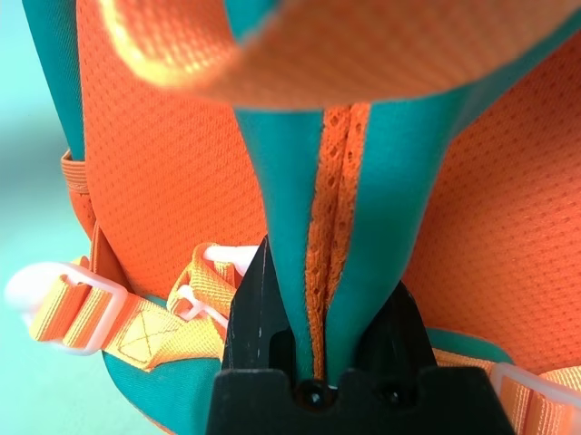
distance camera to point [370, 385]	6.1 centimetres
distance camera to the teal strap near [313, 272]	6.9 centimetres
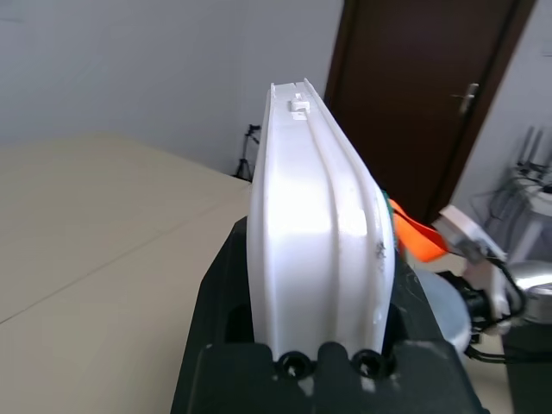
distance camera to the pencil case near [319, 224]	7.2 centimetres
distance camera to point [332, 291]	7.2 centimetres
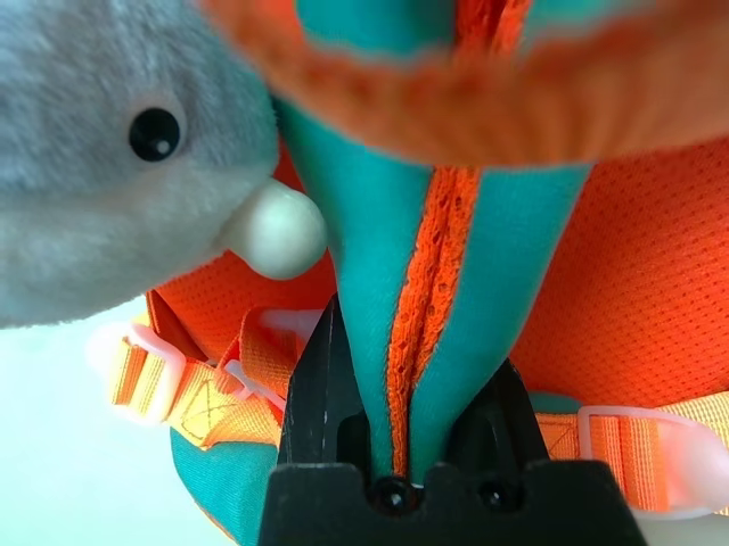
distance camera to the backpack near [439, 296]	6.8 centimetres
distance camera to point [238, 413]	12.4 centimetres
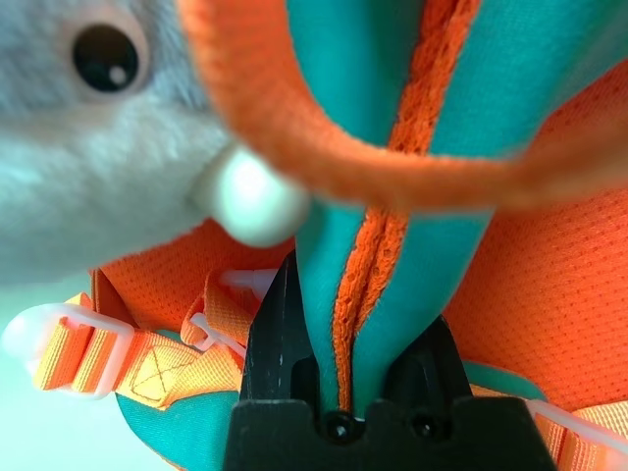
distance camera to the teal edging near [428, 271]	7.0 centimetres
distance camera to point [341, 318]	7.6 centimetres
